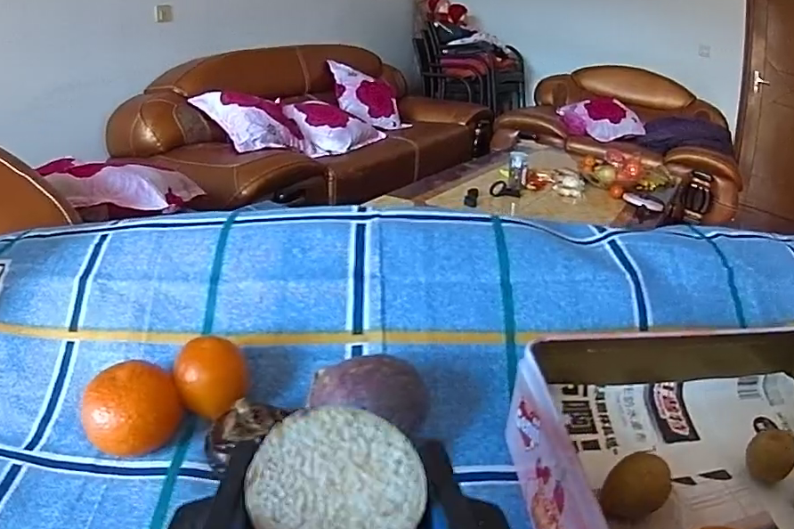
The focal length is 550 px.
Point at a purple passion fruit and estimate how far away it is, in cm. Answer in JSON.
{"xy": [368, 390], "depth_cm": 20.8}
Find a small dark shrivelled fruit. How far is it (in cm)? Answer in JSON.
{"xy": [247, 424], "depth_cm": 22.0}
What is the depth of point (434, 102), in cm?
326.5
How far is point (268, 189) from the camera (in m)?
1.880
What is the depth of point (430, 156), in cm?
268.8
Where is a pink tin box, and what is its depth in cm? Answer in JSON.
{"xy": [559, 513], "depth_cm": 16.6}
